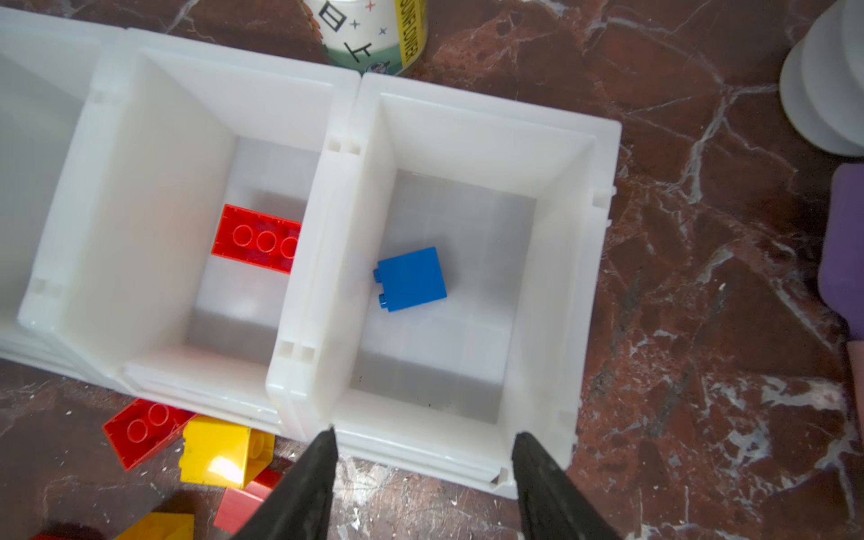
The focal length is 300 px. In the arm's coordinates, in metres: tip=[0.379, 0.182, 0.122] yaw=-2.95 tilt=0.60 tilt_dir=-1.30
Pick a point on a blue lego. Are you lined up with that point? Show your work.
Blue lego: pixel (409, 276)
Spot straight below the gripper: (432, 376)
Gap right in the picture ≈ -0.015 m
Gap up in the picture ≈ 0.060 m
Picture right, in the arm's axes = (cos(yaw), sin(yaw)) = (cos(-2.95), sin(-2.95)) = (-0.982, -0.190)
Picture up, in the arm's axes = (-sin(yaw), cos(yaw)) = (0.190, -0.982)
Move = gap right · picture right + gap up · picture up = -0.015 · (-0.982, -0.190) + 0.060 · (0.190, -0.982) = (0.026, -0.056) m
Goal = tip + move = (0.379, 0.182) + (0.026, -0.056) = (0.405, 0.126) m
Length of the move = √(0.026² + (-0.056)²) = 0.062 m
Lined up (within 0.02 m)? 0.062 ≥ 0.02, so no
